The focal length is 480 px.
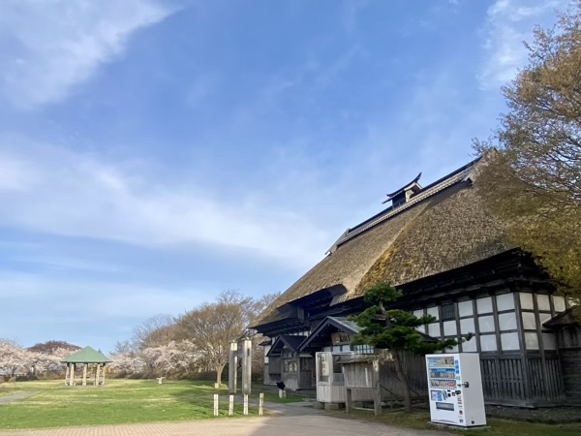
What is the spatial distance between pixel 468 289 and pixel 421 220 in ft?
26.0

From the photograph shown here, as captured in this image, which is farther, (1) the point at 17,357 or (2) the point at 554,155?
(1) the point at 17,357

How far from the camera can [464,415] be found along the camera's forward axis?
1185 cm

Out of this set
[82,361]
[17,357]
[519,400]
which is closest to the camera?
[519,400]

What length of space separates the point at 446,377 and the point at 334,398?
20.5 feet

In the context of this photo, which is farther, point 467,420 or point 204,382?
point 204,382

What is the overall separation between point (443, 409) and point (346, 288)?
10997mm

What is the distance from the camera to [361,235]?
33.9 m

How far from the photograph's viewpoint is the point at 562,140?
10101mm

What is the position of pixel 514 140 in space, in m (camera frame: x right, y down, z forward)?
(5.09, -1.77, 10.85)

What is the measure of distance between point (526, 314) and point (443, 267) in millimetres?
3166

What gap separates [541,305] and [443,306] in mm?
3490

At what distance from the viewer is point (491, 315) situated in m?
16.4

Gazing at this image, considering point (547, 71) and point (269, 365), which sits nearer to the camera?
point (547, 71)

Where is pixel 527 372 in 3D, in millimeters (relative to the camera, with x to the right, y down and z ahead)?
(7408, 4833, 14974)

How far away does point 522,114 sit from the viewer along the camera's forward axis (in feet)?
35.2

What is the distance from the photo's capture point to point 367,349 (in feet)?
61.9

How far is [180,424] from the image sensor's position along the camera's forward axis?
1422 centimetres

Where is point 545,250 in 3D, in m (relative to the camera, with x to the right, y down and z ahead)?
(6.02, 0.77, 11.30)

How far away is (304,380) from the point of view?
27.7 m

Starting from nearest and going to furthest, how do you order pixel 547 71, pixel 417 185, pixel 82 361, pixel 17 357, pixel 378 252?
1. pixel 547 71
2. pixel 378 252
3. pixel 417 185
4. pixel 82 361
5. pixel 17 357

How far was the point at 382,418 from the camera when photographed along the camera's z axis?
580 inches

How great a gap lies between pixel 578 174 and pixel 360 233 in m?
24.7
